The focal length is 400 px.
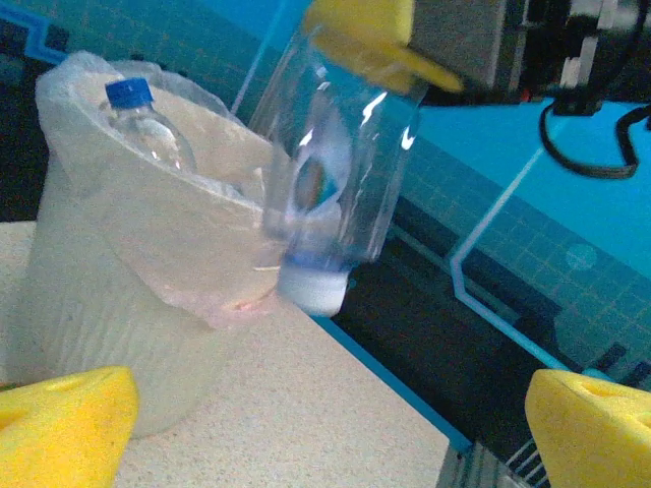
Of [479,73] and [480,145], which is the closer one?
[479,73]

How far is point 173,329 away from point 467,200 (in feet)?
1.829

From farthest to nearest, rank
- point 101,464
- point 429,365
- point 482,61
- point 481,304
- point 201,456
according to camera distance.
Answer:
1. point 429,365
2. point 481,304
3. point 201,456
4. point 482,61
5. point 101,464

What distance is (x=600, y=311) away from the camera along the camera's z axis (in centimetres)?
63.4

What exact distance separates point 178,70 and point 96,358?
496mm

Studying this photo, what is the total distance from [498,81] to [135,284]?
0.909ft

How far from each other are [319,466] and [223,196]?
0.396 meters

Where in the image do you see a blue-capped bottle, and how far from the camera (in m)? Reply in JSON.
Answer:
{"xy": [137, 111], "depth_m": 0.295}

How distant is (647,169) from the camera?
0.587 metres

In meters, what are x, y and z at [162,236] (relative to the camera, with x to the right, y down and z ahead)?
(-0.116, -0.005, 0.281)

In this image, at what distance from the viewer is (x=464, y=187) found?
0.708 metres

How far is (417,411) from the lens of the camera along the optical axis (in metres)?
0.719

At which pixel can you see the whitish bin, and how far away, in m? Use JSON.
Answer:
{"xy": [111, 306], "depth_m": 0.316}

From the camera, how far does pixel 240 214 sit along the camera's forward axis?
0.933 feet

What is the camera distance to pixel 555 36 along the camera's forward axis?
0.142 meters

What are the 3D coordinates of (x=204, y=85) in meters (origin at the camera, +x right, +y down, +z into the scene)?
(-0.217, -0.284, 0.709)

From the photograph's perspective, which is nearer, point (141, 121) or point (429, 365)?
point (141, 121)

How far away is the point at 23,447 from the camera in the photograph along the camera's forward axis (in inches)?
2.41

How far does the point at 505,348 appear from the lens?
701mm
